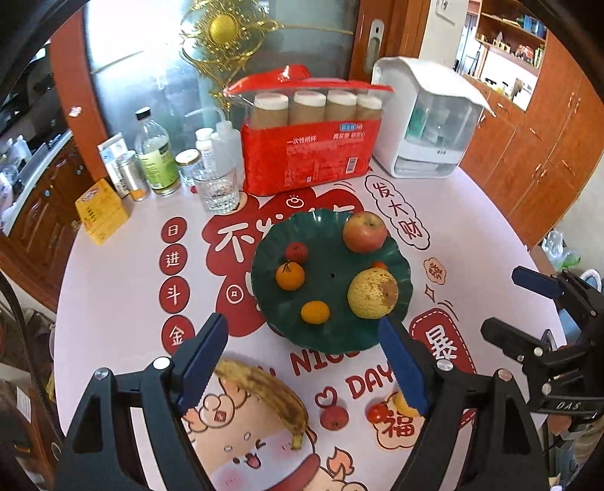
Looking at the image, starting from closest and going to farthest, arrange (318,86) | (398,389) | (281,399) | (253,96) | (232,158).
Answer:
(281,399)
(398,389)
(253,96)
(318,86)
(232,158)

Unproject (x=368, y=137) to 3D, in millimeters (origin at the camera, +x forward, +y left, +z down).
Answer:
(409, -136, -237)

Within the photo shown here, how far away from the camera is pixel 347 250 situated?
0.376 meters

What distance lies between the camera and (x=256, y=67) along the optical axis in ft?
1.237

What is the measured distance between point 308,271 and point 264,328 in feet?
0.353

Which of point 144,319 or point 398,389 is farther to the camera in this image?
point 144,319

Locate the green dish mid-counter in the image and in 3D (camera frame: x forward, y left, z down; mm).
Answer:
(113,287), at (311, 332, 56)

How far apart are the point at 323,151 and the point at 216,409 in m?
0.448

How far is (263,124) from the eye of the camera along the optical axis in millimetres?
317

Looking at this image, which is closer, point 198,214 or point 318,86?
point 318,86

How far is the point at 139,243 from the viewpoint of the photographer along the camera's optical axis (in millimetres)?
366

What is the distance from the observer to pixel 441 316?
0.326 m

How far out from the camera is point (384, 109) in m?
0.424

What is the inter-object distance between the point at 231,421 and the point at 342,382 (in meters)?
0.153

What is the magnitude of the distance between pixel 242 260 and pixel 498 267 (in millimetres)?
551

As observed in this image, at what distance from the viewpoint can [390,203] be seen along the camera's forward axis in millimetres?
465

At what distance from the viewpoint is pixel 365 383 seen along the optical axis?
268 mm

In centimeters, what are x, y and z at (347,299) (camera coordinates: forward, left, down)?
(32.9, -6.8, 6.3)
